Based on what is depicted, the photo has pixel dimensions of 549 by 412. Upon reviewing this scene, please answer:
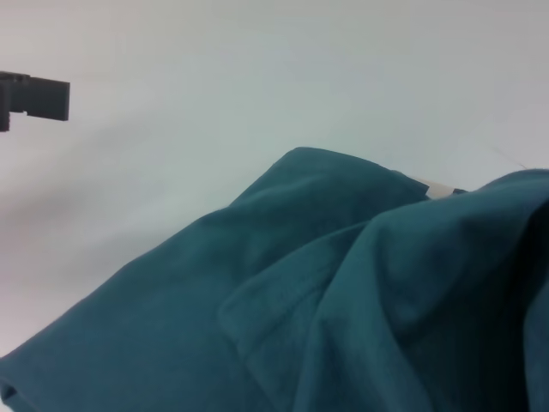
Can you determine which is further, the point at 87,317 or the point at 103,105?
the point at 103,105

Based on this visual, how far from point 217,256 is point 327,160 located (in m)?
0.098

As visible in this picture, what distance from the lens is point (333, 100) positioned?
42.4 cm

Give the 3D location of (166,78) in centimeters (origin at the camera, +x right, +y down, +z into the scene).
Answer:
(-9.5, -11.0, 44.2)

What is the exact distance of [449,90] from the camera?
1.428 feet

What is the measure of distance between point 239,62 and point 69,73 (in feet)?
0.473

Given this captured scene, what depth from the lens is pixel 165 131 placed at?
0.393 meters

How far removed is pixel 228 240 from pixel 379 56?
269 mm

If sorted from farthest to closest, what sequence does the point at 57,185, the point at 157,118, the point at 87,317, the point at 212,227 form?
the point at 157,118, the point at 57,185, the point at 212,227, the point at 87,317

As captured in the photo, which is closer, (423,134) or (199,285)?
(199,285)

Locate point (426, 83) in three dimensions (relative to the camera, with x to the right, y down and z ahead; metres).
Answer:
(0.124, -0.105, 0.441)

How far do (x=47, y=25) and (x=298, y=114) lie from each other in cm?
27.0

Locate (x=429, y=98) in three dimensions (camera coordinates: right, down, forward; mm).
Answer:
(123, -90, 428)

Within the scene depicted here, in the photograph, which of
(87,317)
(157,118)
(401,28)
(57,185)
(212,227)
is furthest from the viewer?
(401,28)

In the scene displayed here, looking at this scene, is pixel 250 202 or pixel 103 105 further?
pixel 103 105

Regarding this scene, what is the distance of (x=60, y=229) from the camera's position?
32.8cm

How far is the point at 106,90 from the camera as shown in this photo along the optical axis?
42.9cm

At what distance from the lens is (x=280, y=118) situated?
0.408m

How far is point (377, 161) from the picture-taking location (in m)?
0.375

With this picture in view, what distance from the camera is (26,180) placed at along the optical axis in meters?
0.357

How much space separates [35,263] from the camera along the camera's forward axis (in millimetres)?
311

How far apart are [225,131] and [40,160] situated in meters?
0.132

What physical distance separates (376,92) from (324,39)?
9.1 cm
